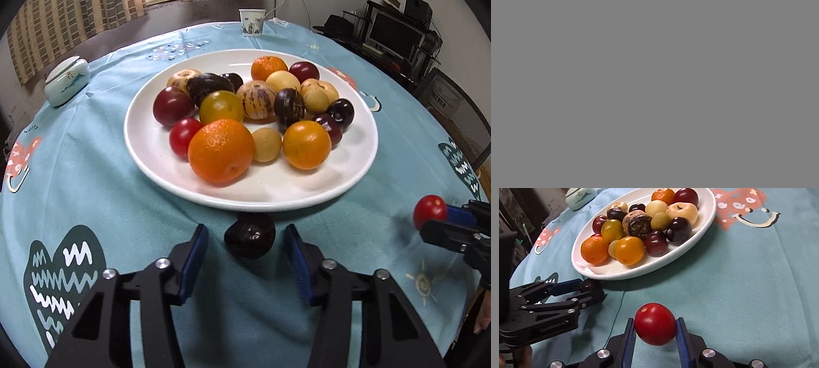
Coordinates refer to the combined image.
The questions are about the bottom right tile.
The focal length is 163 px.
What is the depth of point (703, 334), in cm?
13.9
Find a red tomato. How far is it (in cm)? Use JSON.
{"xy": [655, 324], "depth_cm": 10.4}
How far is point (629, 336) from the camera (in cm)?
9.2
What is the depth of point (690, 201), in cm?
22.5
